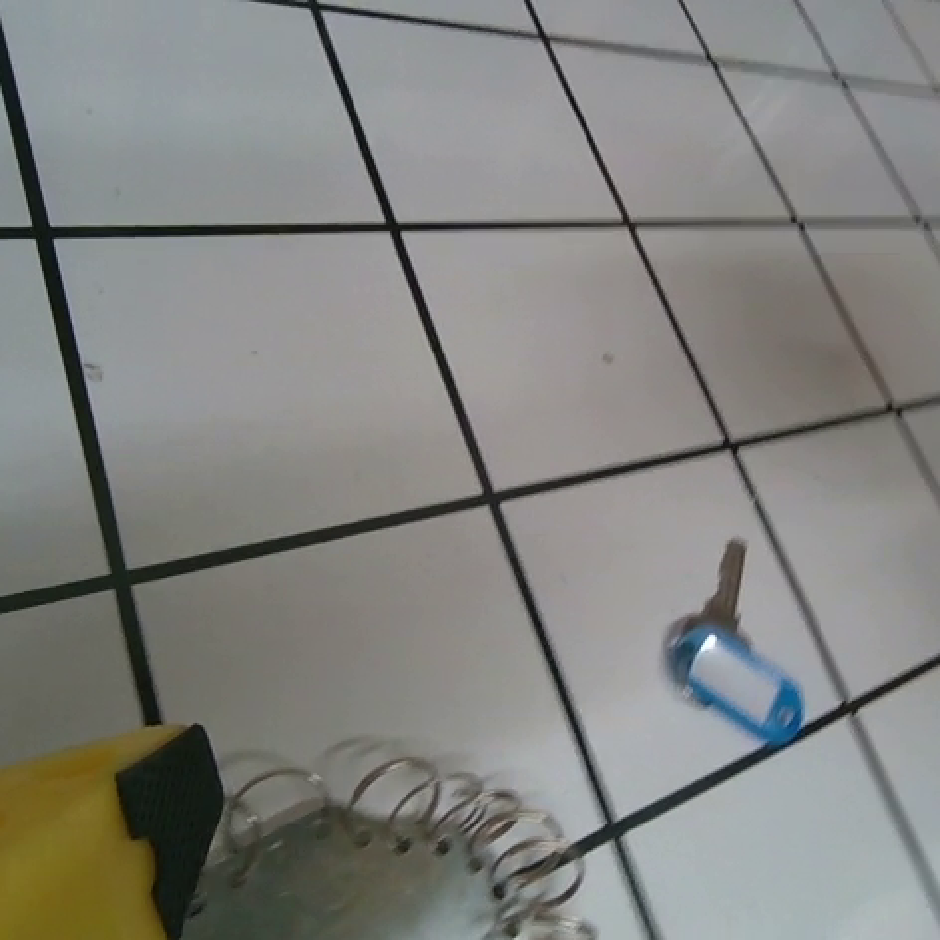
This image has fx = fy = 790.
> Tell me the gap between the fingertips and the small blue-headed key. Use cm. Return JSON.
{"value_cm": 15.7}
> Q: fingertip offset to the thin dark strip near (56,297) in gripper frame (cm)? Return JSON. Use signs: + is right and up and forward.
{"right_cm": -13.9, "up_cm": 2.5, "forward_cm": 13.6}
